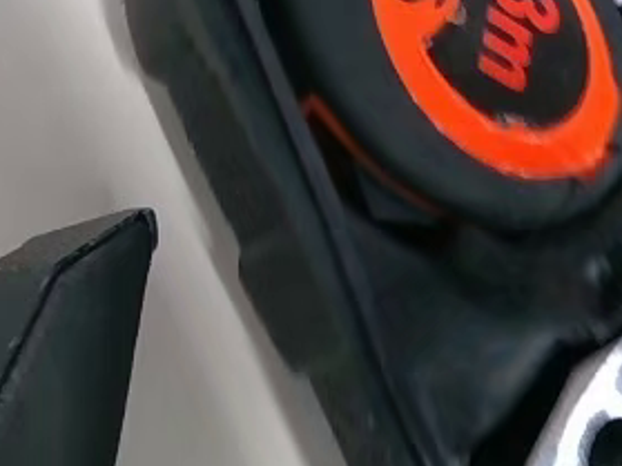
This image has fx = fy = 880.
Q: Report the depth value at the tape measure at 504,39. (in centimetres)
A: 12.4 centimetres.
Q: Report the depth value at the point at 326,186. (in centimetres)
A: 10.6 centimetres.
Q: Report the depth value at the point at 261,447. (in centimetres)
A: 12.1 centimetres.
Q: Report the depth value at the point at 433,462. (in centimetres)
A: 10.3 centimetres.
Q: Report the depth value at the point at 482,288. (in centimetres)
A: 11.7 centimetres.
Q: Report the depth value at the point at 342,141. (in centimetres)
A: 11.3 centimetres.
